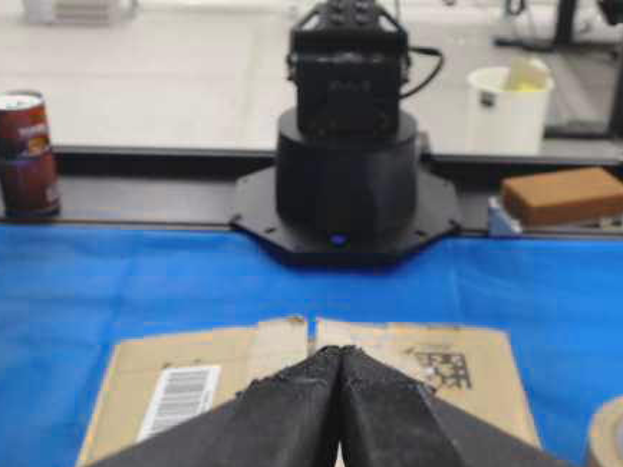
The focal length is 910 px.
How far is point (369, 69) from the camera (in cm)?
74.4
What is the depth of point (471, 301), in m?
0.720
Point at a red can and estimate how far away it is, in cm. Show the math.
Position in the image: (22, 151)
Endpoints: (13, 92), (35, 218)
Size in the image = sqrt((35 - 13)**2 + (218 - 92)**2) = 128 px
Actual size ~ 11.7 cm
Distance from the camera = focal length * actual size / size in the image = 910 * 11.7 / 128 = 83.2 cm
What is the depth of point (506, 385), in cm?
44.6
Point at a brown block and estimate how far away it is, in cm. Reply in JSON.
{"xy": [567, 196], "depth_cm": 83.2}
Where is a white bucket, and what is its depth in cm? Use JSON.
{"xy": [513, 108], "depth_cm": 279.6}
